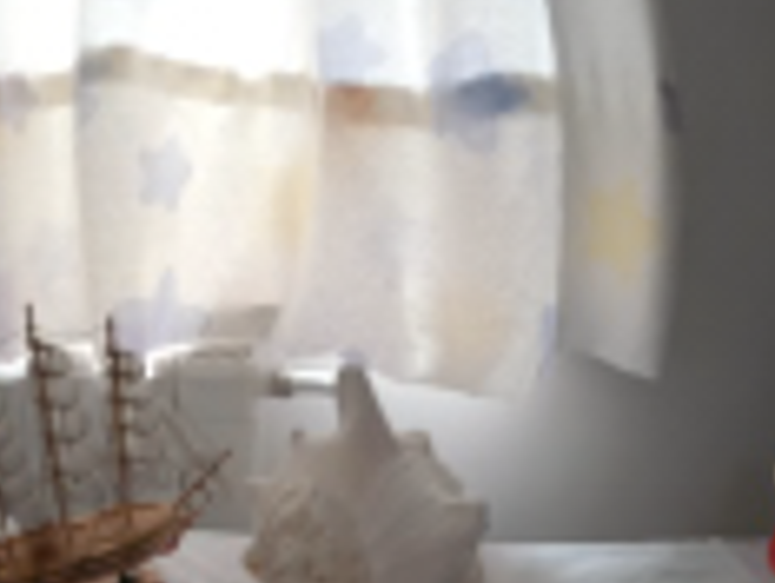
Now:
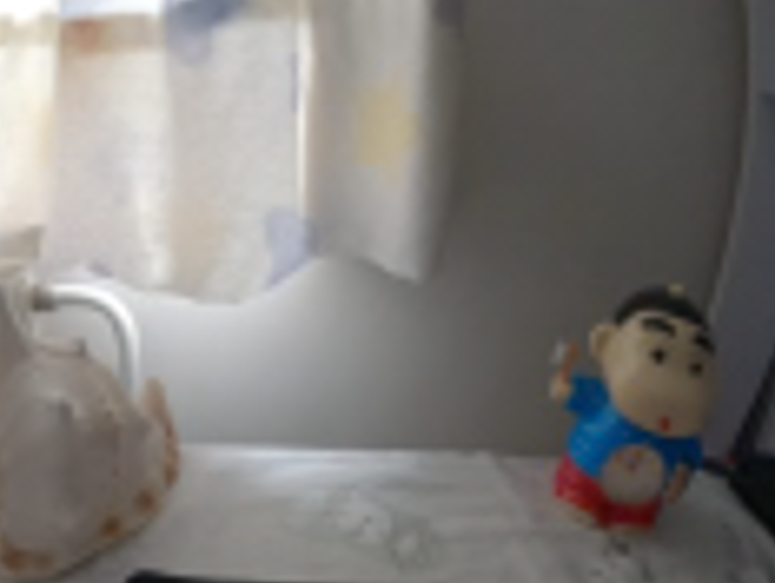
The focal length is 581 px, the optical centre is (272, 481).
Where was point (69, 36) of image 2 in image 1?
[336, 101]
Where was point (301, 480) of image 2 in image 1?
[593, 575]
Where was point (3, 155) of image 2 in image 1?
[231, 224]
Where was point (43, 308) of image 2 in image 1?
[280, 393]
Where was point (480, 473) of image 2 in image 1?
[719, 558]
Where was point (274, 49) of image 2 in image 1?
[549, 145]
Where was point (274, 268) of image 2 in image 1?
[540, 364]
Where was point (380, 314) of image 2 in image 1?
[601, 409]
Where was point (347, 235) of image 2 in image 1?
[574, 331]
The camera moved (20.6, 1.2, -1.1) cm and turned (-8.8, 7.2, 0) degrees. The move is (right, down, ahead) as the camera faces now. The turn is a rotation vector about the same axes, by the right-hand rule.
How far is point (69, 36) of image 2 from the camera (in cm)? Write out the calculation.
In image 1: (336, 101)
Lens distortion: too large to triangulate
Estimated depth ≈ 41.6 cm
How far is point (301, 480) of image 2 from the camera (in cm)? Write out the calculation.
In image 1: (593, 575)
Lens distortion: too large to triangulate
Estimated depth ≈ 51.7 cm
